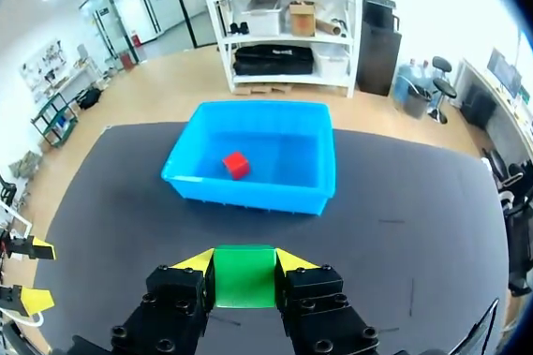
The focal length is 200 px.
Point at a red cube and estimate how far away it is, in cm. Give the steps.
Position in the image: (236, 163)
Edges: (231, 155), (244, 176)
Apparent size = √((244 − 231)² + (176 − 155)²) = 25 px
Real size ≈ 3.8 cm
Depth = focal length × real size ÷ apparent size = 200 × 3.8 ÷ 25 = 30.4 cm
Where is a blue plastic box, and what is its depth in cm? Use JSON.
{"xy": [284, 138], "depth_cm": 35.5}
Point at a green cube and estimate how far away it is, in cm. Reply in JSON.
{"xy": [244, 267], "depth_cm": 9.4}
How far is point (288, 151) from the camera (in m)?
0.337
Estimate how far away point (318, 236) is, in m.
0.251
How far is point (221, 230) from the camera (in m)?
0.279
